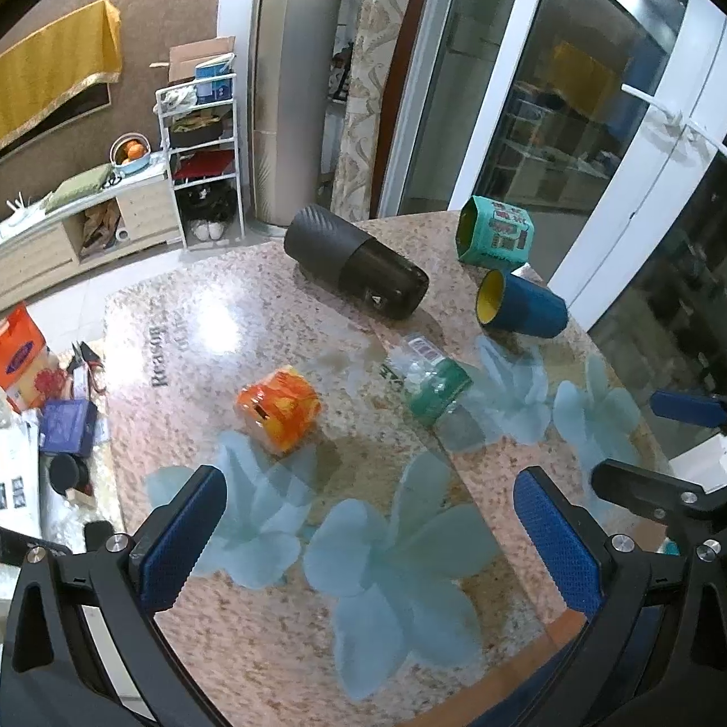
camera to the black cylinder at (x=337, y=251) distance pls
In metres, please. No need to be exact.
0.38 m.
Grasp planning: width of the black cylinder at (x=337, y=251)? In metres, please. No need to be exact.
0.08 m.
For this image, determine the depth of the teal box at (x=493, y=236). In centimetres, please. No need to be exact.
44 cm.
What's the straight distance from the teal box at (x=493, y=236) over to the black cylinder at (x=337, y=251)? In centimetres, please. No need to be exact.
23 cm.
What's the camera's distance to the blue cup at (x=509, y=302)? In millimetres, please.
393 mm.
